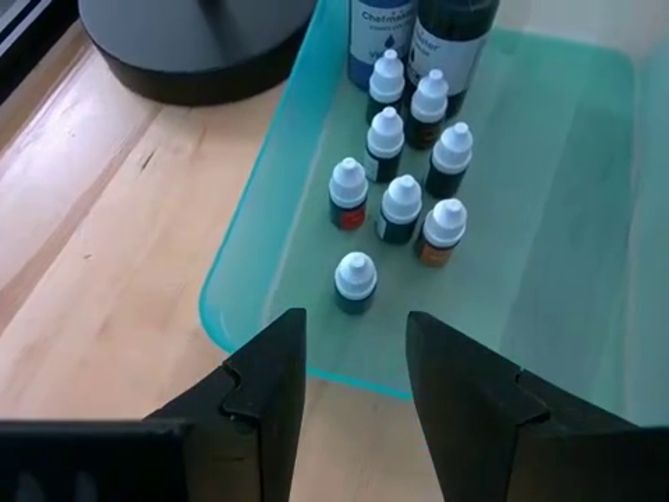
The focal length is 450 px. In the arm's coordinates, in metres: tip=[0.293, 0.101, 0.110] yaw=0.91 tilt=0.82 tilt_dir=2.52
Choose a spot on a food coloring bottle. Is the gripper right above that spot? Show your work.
Food coloring bottle: pixel (350, 179)
Going straight down, the gripper lands at: (357, 405)
Offset right in the image ≈ -0.001 m
Offset up in the image ≈ 0.089 m
Image right, in the arm's axes = (cos(yaw), sin(yaw)) = (cos(0.91), sin(0.91)) = (0.614, 0.790)
Image up, in the arm's axes = (-sin(yaw), cos(yaw)) = (-0.790, 0.614)
Move = offset right · image right + offset up · image up = -0.001 · (0.614, 0.790) + 0.089 · (-0.790, 0.614) = (-0.071, 0.054) m
Target = tip + move = (0.293, 0.101) + (-0.071, 0.054) = (0.222, 0.155) m
Length of the move = √((-0.071)² + 0.054²) = 0.089 m
Lined up (within 0.02 m)? 0.089 ≥ 0.02, so no
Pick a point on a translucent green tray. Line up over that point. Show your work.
Translucent green tray: pixel (601, 279)
Going straight down, the gripper lands at: (357, 405)
Offset right in the image ≈ 0.123 m
Offset up in the image ≈ 0.057 m
Image right, in the arm's axes = (cos(yaw), sin(yaw)) = (cos(0.91), sin(0.91)) = (0.614, 0.790)
Image up, in the arm's axes = (-sin(yaw), cos(yaw)) = (-0.790, 0.614)
Move = offset right · image right + offset up · image up = 0.123 · (0.614, 0.790) + 0.057 · (-0.790, 0.614) = (0.030, 0.132) m
Target = tip + move = (0.293, 0.101) + (0.030, 0.132) = (0.323, 0.233) m
Length of the move = √(0.030² + 0.132²) = 0.135 m
Lined up before the move (within 0.02 m)? 0.135 ≥ 0.02, so no
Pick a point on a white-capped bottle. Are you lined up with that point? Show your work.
White-capped bottle: pixel (402, 197)
Going straight down, the gripper lands at: (357, 405)
Offset right in the image ≈ 0.022 m
Offset up in the image ≈ 0.081 m
Image right, in the arm's axes = (cos(yaw), sin(yaw)) = (cos(0.91), sin(0.91)) = (0.614, 0.790)
Image up, in the arm's axes = (-sin(yaw), cos(yaw)) = (-0.790, 0.614)
Move = offset right · image right + offset up · image up = 0.022 · (0.614, 0.790) + 0.081 · (-0.790, 0.614) = (-0.050, 0.067) m
Target = tip + move = (0.293, 0.101) + (-0.050, 0.067) = (0.243, 0.168) m
Length of the move = √((-0.050)² + 0.067²) = 0.084 m
Lined up (within 0.02 m)? 0.084 ≥ 0.02, so no
